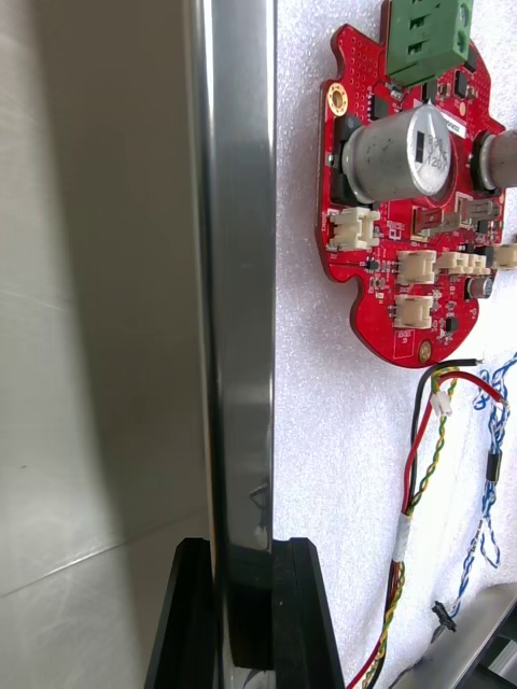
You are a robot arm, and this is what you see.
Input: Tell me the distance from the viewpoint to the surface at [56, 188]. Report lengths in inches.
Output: 3.1 inches
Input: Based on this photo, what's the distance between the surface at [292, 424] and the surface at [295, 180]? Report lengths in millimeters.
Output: 75 millimeters
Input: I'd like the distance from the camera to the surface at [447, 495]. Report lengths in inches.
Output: 9.4 inches
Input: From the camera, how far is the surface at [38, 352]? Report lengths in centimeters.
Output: 8.5 centimeters
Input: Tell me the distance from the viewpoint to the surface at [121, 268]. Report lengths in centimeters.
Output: 9.1 centimeters
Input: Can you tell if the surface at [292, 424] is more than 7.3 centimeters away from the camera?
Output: yes
